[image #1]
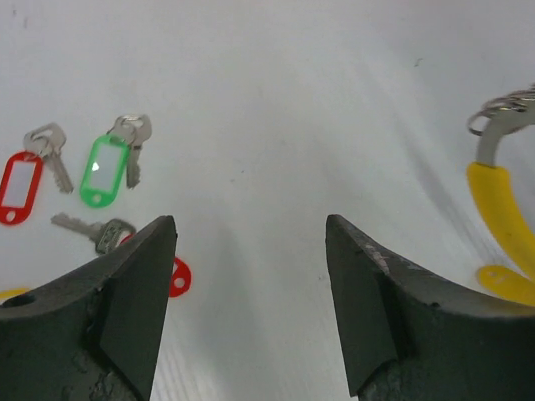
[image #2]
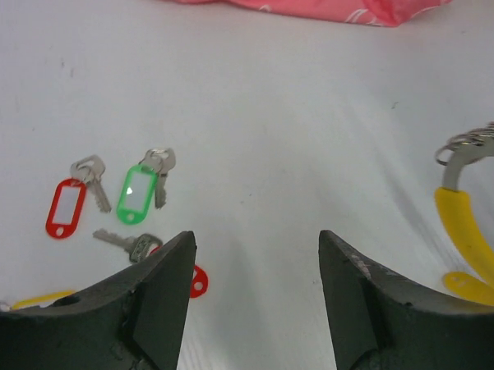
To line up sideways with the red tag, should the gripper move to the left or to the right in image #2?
Left

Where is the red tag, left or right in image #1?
Left

